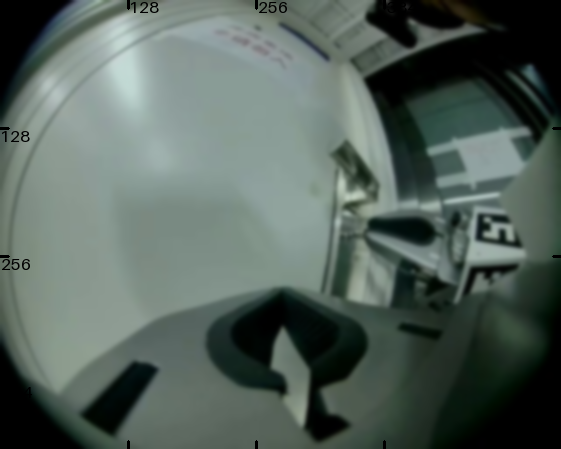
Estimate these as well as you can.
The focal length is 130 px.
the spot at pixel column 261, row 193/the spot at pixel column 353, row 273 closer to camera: The spot at pixel column 261, row 193.
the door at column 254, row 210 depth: 13.7 cm.
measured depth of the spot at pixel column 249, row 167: 13.6 cm.
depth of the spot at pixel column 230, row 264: 11.9 cm.
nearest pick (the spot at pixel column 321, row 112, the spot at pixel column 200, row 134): The spot at pixel column 200, row 134.
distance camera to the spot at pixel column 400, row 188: 42.4 cm.
